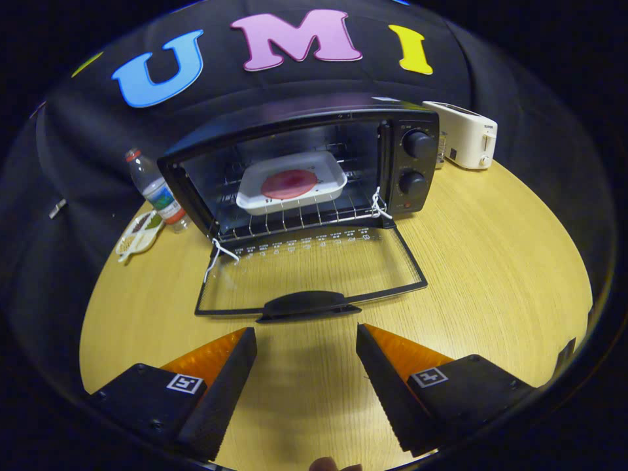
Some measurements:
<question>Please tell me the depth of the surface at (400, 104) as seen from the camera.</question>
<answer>20.2 centimetres or so.</answer>
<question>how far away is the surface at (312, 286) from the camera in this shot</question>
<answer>About 27.2 centimetres from the camera.</answer>
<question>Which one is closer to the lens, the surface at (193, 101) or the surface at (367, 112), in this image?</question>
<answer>The surface at (367, 112) is closer.</answer>
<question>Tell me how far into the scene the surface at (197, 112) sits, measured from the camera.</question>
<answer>Looks like 46.6 centimetres.</answer>
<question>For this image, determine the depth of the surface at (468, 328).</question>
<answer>Maybe 17.9 centimetres.</answer>
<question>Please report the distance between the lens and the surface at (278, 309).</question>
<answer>It's roughly 21.8 centimetres from the lens.</answer>
